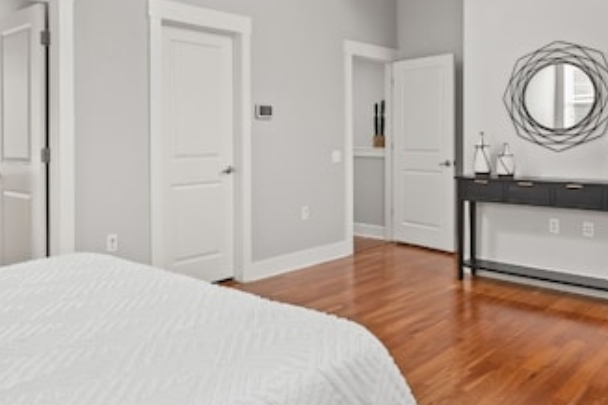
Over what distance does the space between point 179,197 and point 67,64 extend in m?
1.29

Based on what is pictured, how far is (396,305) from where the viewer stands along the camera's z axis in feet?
13.4

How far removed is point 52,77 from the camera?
3401 mm

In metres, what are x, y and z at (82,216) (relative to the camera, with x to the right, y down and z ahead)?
(-1.39, 0.08, 3.56)

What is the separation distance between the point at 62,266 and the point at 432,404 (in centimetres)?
167

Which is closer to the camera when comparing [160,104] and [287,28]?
[160,104]

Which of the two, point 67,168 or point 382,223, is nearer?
point 67,168

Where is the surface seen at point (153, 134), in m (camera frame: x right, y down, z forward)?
(-1.04, -0.48, 3.87)

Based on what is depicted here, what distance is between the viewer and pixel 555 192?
14.0 ft

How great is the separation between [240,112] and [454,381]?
2588 mm

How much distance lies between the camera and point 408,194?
20.0ft

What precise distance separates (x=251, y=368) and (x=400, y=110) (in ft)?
16.8

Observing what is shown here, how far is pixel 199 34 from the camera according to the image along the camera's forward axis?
4.23 meters

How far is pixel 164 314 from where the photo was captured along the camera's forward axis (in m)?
1.57

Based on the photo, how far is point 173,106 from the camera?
4125 millimetres

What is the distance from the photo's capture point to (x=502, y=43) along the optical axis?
4.77 m

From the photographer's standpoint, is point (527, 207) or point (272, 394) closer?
point (272, 394)

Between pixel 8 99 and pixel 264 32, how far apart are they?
202cm

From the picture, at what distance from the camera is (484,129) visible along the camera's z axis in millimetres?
4956

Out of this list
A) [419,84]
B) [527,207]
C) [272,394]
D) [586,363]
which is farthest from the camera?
[419,84]

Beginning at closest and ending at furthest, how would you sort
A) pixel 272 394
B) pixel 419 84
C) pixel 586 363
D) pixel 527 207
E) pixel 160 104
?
1. pixel 272 394
2. pixel 586 363
3. pixel 160 104
4. pixel 527 207
5. pixel 419 84

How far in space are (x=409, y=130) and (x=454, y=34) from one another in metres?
1.08

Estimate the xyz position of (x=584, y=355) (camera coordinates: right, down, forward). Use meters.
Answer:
(1.51, 0.81, 3.22)
